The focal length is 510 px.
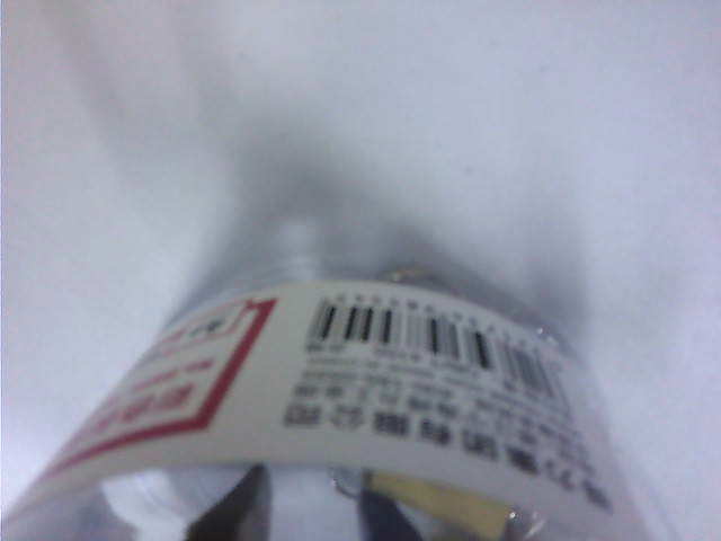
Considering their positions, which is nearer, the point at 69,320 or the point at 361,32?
the point at 361,32

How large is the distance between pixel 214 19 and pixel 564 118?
0.169 feet

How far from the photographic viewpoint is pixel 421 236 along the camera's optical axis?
0.083 meters

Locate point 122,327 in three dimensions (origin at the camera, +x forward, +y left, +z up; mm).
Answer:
(96, 46, -11)

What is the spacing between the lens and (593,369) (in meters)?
0.090

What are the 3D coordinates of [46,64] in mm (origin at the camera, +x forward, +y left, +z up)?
(77, 48, 31)

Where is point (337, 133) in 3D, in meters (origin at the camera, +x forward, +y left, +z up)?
(0.077, 0.004, 0.020)

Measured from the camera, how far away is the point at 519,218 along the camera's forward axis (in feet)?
0.263

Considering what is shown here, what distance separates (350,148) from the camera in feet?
0.256

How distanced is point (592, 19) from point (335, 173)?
4.1cm

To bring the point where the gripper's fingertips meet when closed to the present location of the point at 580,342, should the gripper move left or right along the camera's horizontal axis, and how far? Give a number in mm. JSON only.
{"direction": "right", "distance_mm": 46}

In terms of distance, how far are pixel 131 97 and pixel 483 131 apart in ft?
0.174

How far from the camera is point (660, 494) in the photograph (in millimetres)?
101

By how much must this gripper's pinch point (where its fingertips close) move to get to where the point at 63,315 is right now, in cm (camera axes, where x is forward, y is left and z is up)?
(0.0, 4.8, 2.9)

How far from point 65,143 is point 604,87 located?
8.2cm

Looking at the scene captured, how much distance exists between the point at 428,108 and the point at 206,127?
34 millimetres

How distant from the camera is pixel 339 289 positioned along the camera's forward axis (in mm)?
66

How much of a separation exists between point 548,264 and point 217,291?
56mm

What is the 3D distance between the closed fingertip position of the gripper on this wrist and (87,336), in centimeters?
5.0

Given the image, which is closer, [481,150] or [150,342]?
[481,150]

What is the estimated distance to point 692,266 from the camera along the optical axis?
3.17 inches

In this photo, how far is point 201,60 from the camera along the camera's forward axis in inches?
2.94

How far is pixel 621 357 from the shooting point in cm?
8.8
